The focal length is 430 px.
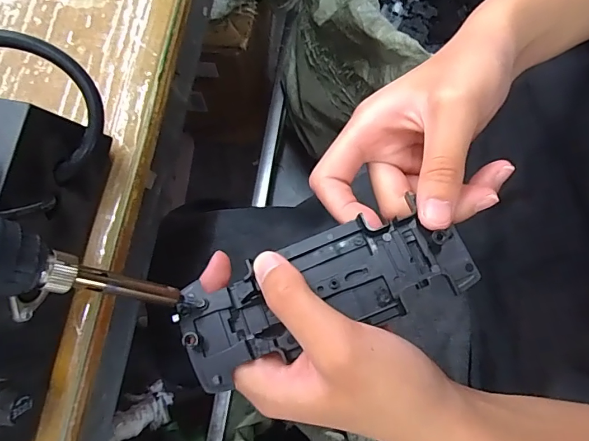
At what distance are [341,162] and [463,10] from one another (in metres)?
0.613

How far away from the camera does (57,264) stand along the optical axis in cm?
13.8

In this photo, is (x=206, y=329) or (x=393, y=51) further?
(x=393, y=51)

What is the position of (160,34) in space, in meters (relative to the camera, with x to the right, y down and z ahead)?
(-0.069, -0.095, 0.220)

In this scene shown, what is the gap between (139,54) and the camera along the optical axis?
21.8 cm

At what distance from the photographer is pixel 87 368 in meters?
0.185

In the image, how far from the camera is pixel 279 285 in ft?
0.561

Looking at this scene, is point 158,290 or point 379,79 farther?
point 379,79

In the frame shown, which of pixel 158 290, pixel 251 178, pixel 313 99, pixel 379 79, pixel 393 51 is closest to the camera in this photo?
pixel 158 290

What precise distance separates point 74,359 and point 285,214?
0.279 metres

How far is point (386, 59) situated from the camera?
59.8cm

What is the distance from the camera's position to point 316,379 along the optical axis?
17.0 centimetres

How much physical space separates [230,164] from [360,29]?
53.9 centimetres

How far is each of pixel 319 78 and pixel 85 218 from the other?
0.620m

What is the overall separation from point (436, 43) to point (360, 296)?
613 millimetres

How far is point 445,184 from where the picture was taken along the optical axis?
0.185 metres

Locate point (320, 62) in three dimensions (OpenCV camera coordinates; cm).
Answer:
(4.4, -26.5, 72.2)

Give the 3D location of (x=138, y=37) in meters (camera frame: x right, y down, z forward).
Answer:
(-0.079, -0.093, 0.219)

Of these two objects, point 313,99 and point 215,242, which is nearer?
point 215,242

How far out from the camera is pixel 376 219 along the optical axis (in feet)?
0.654

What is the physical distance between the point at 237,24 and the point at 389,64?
0.285 metres

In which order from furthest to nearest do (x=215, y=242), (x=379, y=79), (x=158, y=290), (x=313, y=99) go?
(x=313, y=99) > (x=379, y=79) > (x=215, y=242) > (x=158, y=290)

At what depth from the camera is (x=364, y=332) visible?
167mm
